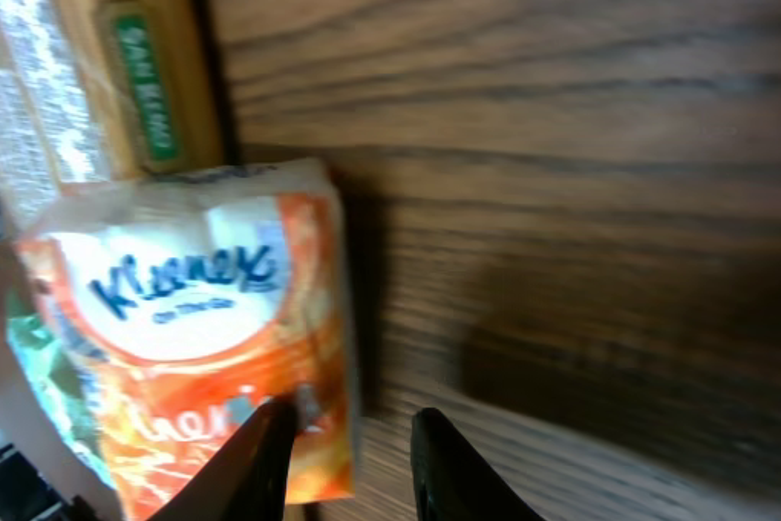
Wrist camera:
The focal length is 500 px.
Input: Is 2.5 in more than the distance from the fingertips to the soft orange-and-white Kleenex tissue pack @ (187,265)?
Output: yes
